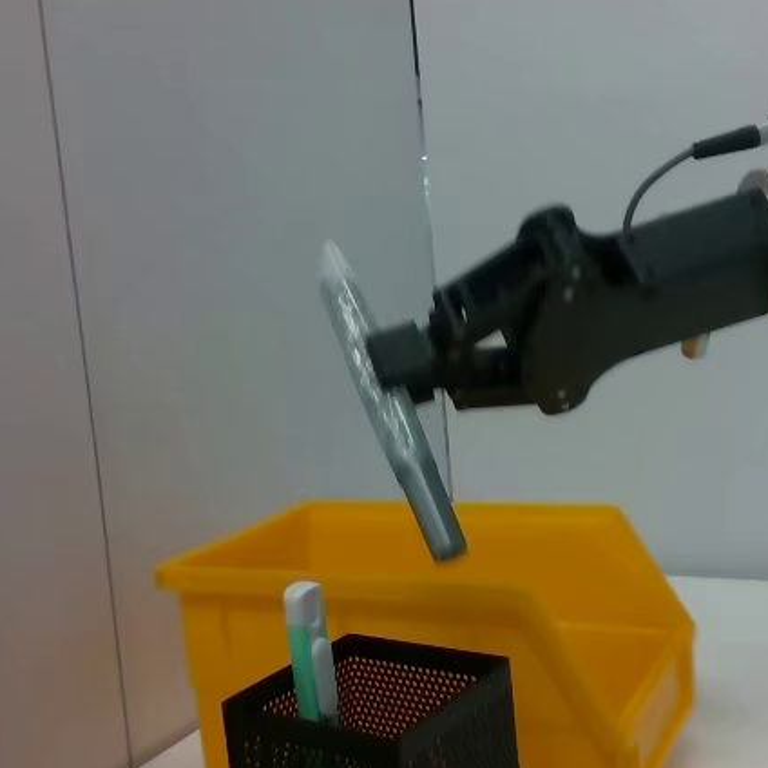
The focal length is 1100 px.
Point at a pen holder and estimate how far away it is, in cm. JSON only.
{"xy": [421, 759], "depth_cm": 33.5}
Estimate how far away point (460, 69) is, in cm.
86.3
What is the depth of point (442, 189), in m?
0.883
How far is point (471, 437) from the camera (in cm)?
90.3
